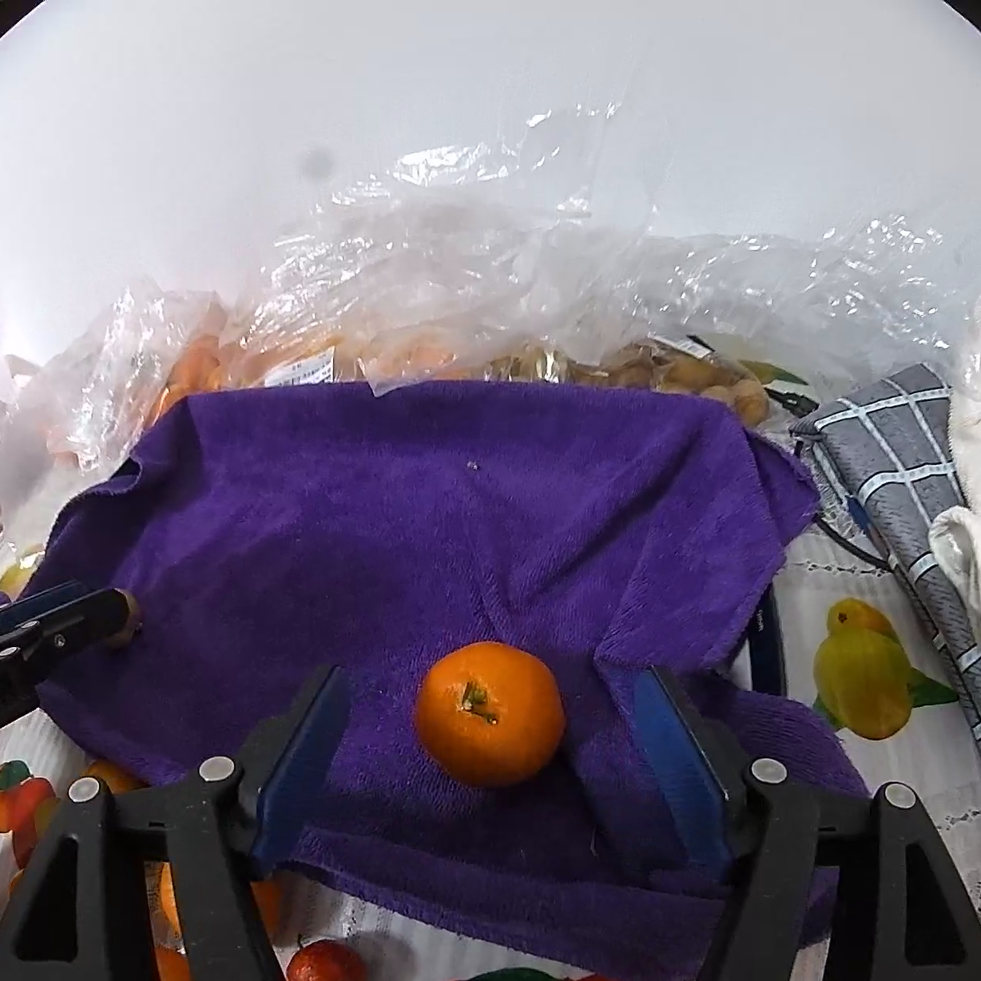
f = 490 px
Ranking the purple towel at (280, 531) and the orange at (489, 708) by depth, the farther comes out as the purple towel.
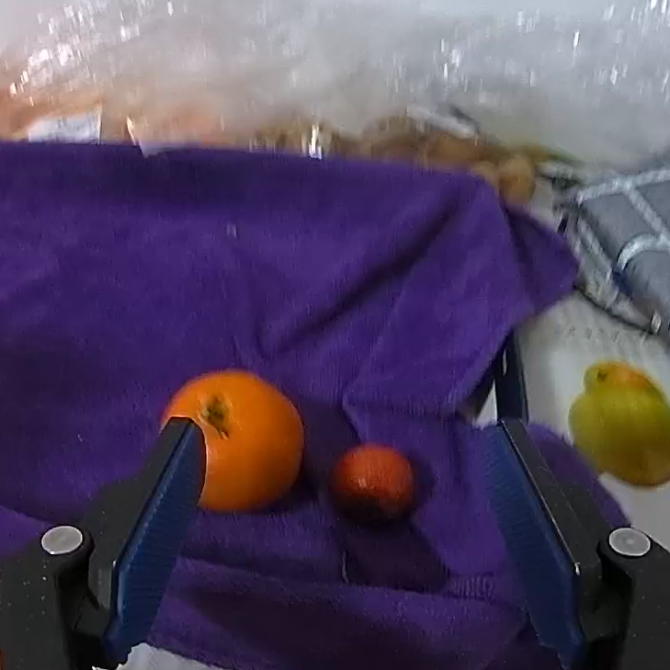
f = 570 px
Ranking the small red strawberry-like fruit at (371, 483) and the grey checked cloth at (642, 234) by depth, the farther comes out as the grey checked cloth.
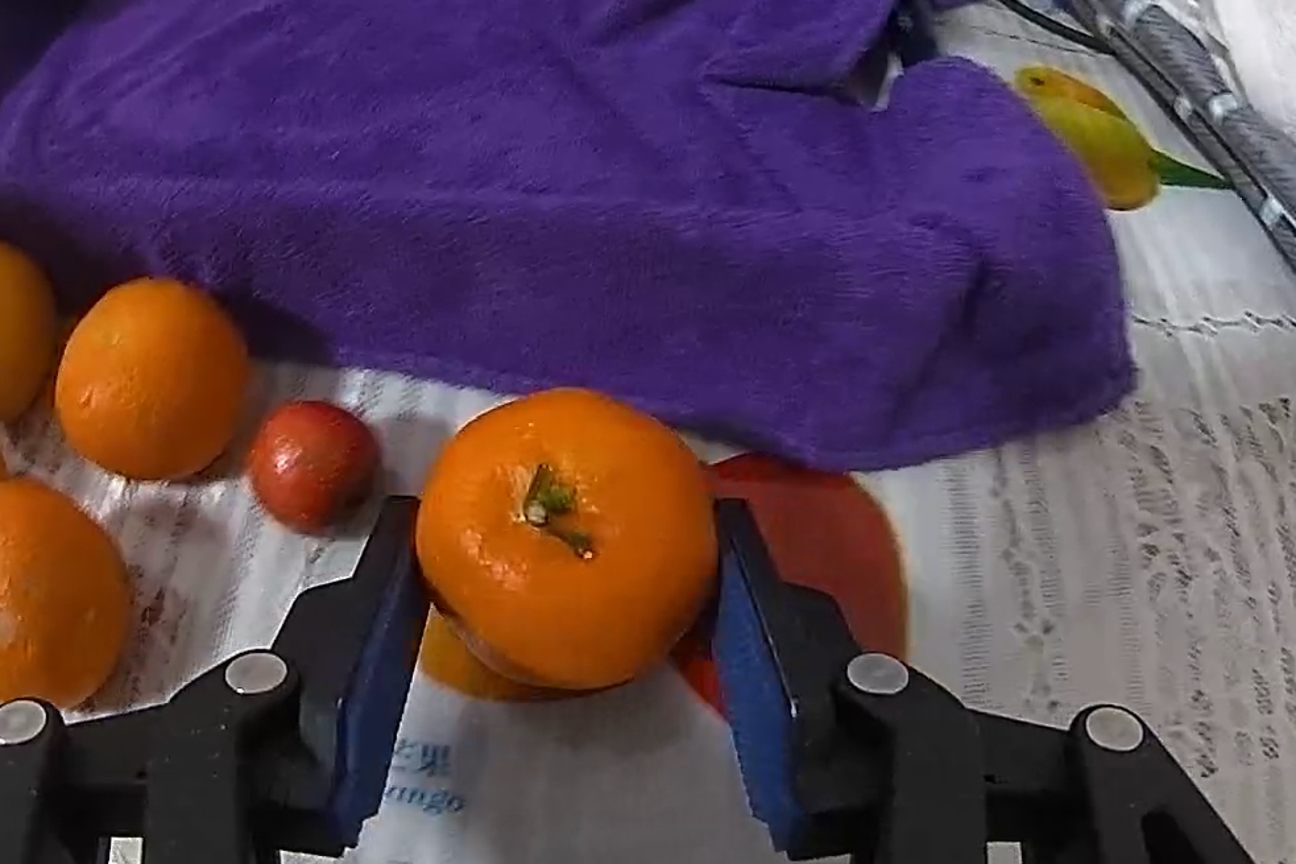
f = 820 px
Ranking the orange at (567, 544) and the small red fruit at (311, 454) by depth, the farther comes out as the small red fruit.
